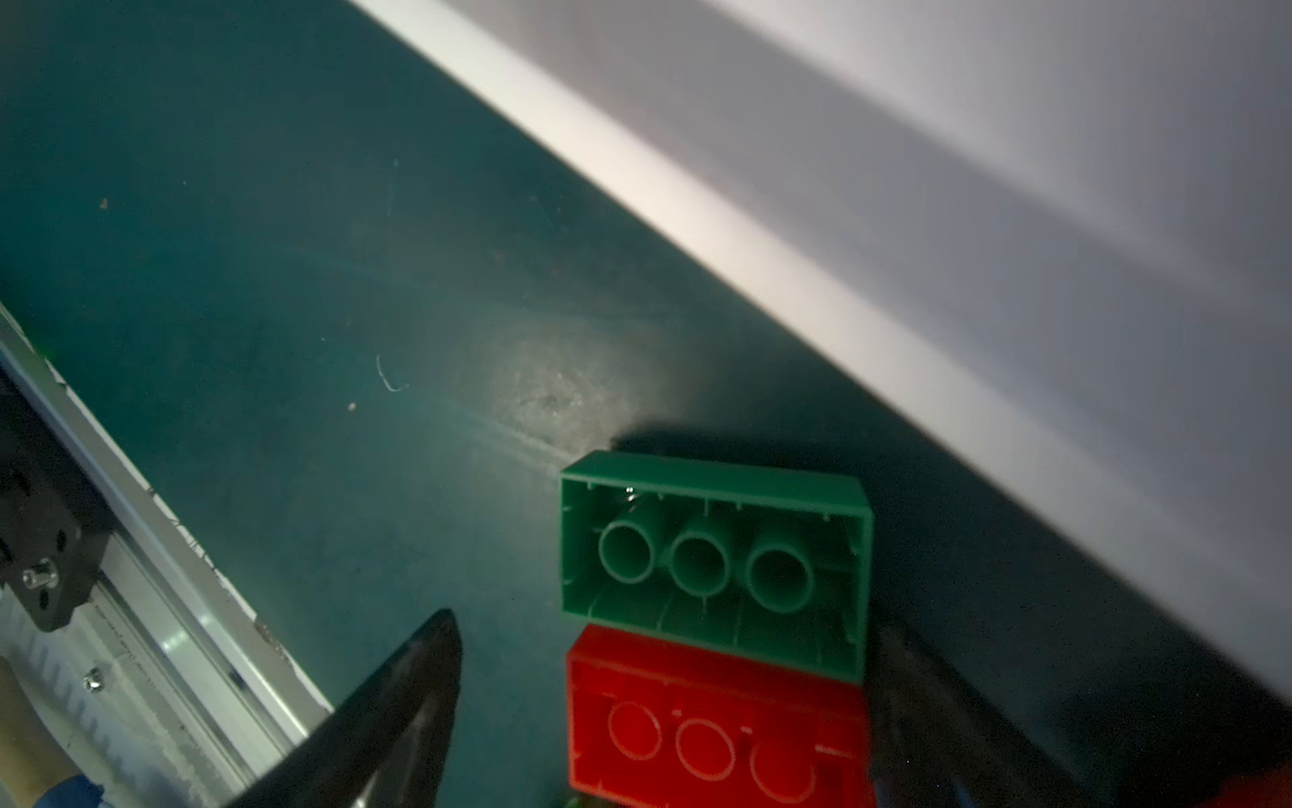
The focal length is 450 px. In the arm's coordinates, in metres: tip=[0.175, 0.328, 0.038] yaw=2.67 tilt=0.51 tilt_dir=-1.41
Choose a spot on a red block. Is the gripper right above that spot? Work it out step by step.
Red block: at (697, 728)
Spot straight below the gripper: (648, 623)
Offset right in the image ~ 0.011 m
Offset up in the image ~ -0.019 m
Image right, in the arm's axes = (cos(yaw), sin(yaw)) = (cos(2.67), sin(2.67)) = (-0.891, 0.454)
Image up, in the arm's axes = (-sin(yaw), cos(yaw)) = (-0.454, -0.891)
Move = offset right * image right + offset up * image up = 0.011 * (-0.891, 0.454) + (-0.019) * (-0.454, -0.891) = (-0.001, 0.022) m
New position = tip + move = (0.175, 0.328) + (-0.001, 0.022) = (0.174, 0.350) m
Distance to move = sqrt((-0.001)**2 + 0.022**2) = 0.022 m
Lined up (within 0.02 m)? 0.022 >= 0.02, so no
